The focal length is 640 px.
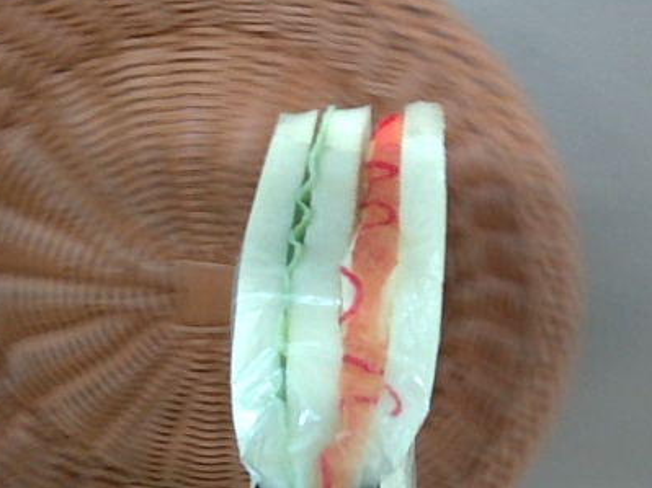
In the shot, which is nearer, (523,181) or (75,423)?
(523,181)

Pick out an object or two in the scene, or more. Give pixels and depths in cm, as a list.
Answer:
- sandwich [337,333]: 13.2 cm
- basket [43,284]: 29.5 cm

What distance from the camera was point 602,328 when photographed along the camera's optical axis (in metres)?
0.29

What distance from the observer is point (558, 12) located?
0.26 meters

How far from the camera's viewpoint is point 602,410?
302 mm

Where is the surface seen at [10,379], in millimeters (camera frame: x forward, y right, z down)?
(304, -147, 64)

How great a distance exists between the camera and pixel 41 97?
278 millimetres

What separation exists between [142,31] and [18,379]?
0.555ft

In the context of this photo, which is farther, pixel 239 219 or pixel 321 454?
pixel 239 219

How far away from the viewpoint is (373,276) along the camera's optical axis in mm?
138

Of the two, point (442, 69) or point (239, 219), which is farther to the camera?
point (239, 219)

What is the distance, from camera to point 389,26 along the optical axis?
0.22 metres

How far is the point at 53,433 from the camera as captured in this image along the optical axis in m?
0.31

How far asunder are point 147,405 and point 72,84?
14.9cm

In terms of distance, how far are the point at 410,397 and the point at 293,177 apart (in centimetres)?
5.9

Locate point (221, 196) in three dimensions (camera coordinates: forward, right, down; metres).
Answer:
(0.281, -0.045, -0.020)

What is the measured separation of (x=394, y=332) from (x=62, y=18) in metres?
0.20

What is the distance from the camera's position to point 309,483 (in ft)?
0.40
